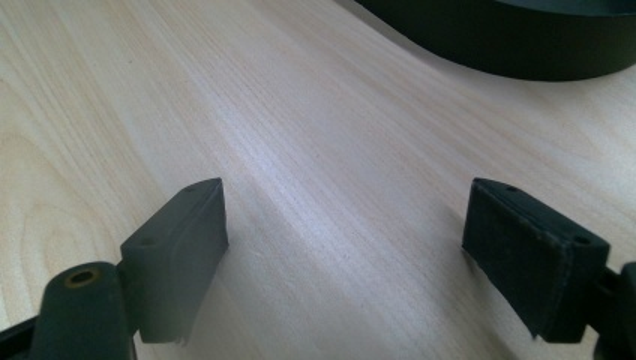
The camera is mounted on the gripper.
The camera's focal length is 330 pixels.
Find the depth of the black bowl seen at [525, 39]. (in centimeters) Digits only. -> 12.2
